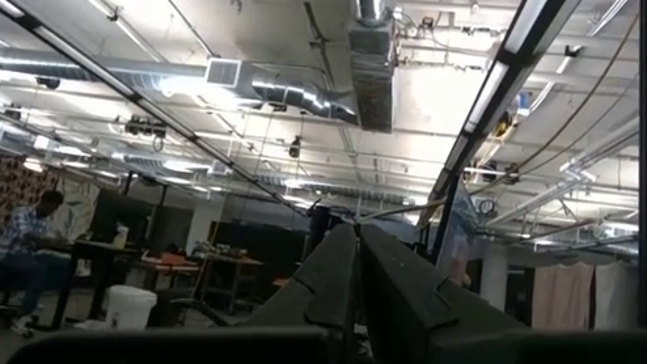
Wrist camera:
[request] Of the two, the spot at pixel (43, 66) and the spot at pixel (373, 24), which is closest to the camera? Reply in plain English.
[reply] The spot at pixel (373, 24) is in front.
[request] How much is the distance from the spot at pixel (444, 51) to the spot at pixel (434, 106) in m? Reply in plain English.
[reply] Roughly 0.88 m in a straight line.
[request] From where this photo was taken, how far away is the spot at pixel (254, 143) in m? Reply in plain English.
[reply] The depth is 5.59 m.
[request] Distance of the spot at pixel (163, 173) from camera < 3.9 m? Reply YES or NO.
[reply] NO
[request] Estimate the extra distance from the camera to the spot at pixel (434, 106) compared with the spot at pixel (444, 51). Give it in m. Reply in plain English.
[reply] Close to 0.82 m.
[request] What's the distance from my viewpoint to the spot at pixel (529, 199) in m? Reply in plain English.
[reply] Roughly 5.06 m.
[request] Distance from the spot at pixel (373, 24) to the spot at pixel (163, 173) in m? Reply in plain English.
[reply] Estimated: 3.92 m.
